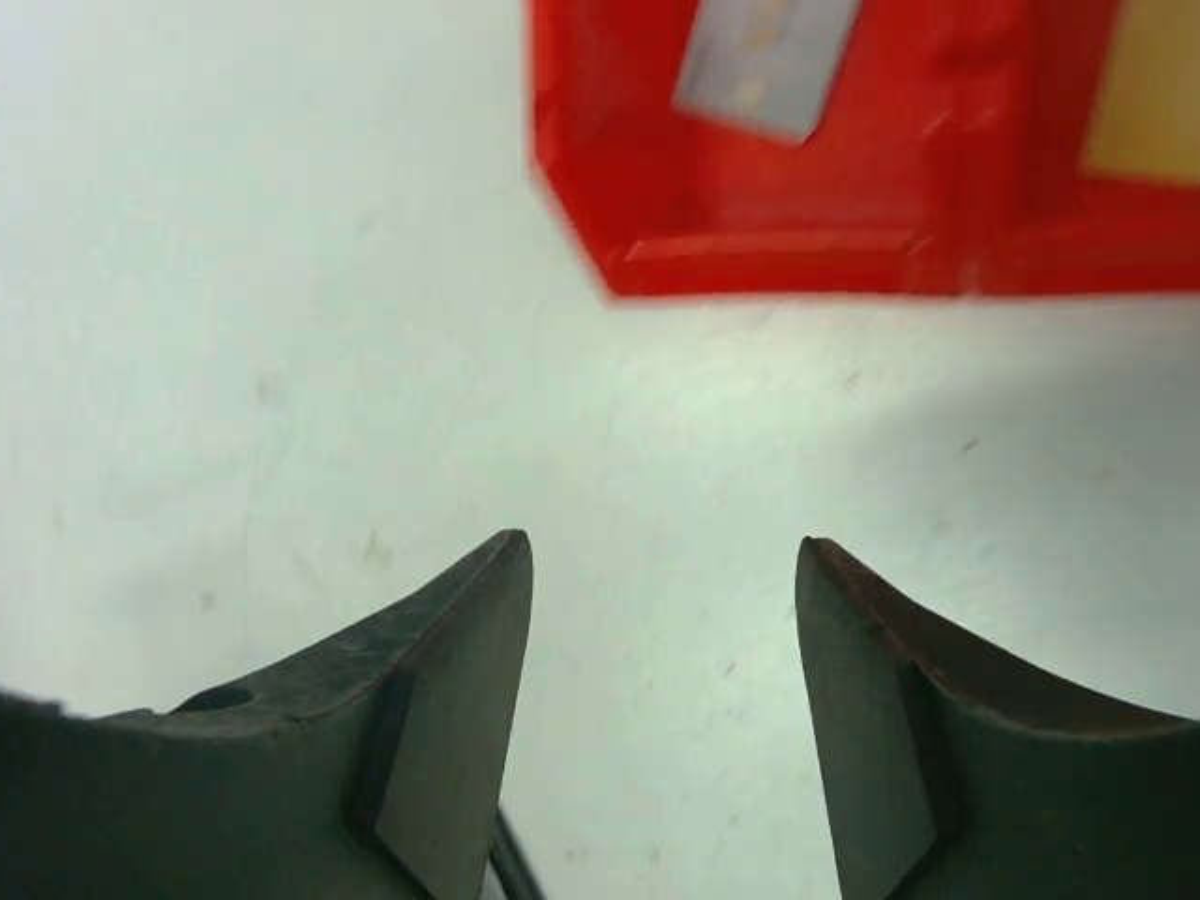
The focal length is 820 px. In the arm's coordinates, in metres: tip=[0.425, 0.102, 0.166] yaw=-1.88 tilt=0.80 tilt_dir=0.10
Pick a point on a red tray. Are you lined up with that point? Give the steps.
Red tray: pixel (932, 197)
Where the gripper would land, going straight down: (834, 437)
Error right in the picture ≈ 0.036 m
Error up in the picture ≈ 0.075 m
Picture right, in the arm's axes = (cos(yaw), sin(yaw)) = (cos(-1.88), sin(-1.88)) = (-0.304, -0.953)
Picture up, in the arm's axes = (-sin(yaw), cos(yaw)) = (0.953, -0.304)
Move = error right × picture right + error up × picture up = 0.036 × (-0.304, -0.953) + 0.075 × (0.953, -0.304) = (0.061, -0.057) m
New position = tip + move = (0.425, 0.102) + (0.061, -0.057) = (0.486, 0.045) m
Length of the move = √(0.061² + (-0.057)²) = 0.083 m
Lined up (within 0.02 m)? 0.083 ≥ 0.02, so no
